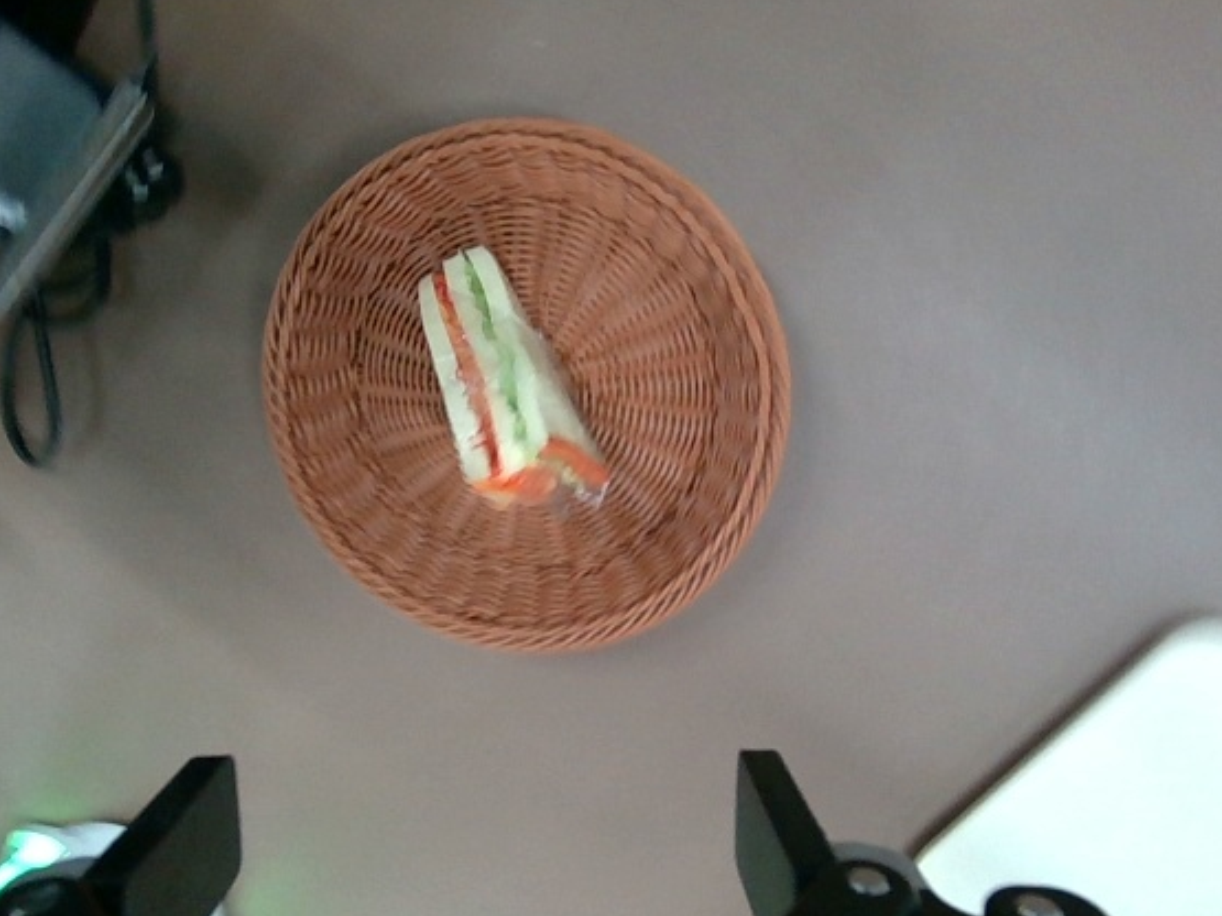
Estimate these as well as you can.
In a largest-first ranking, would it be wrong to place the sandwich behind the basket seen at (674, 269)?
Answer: No
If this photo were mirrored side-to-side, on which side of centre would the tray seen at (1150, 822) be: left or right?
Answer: Left
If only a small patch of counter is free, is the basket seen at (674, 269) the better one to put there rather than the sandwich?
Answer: No
